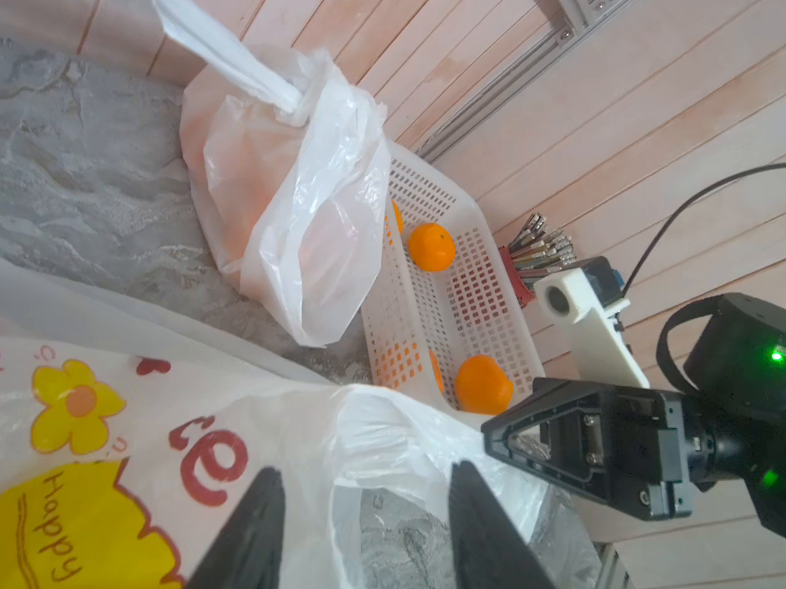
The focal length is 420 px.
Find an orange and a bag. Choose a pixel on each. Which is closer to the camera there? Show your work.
Orange: pixel (483, 384), depth ≈ 53.1 cm
Bag: pixel (282, 137), depth ≈ 33.1 cm
Comparison: 33.1 < 53.1
Answer: bag
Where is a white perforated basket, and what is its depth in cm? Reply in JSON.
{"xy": [454, 313], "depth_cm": 66.4}
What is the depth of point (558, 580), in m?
0.535
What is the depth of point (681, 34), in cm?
63.7
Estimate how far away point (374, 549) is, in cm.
37.3
